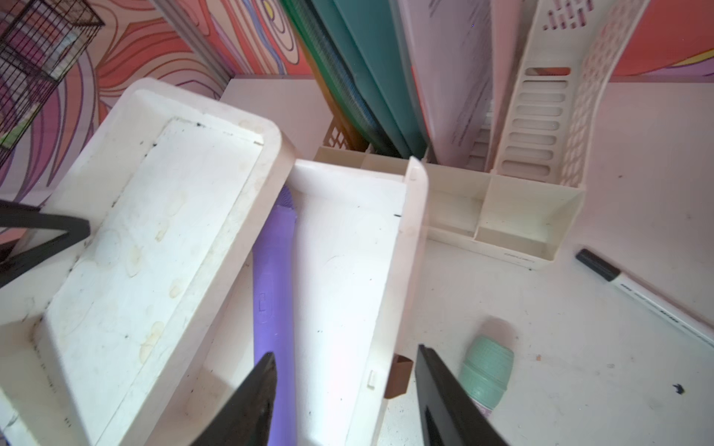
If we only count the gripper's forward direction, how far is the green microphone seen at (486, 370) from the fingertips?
4.5 inches.
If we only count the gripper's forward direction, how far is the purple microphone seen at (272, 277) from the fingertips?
4.4 inches.
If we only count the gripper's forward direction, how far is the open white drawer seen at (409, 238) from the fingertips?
3.0 inches.
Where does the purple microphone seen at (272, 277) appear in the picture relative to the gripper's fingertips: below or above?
Above.
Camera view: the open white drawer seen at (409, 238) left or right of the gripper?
Right.
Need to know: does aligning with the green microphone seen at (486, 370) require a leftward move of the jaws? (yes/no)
No.
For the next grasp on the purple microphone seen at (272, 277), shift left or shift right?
Left.
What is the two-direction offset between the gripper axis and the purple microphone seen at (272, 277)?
2.6 inches to the left / 1.9 inches down.
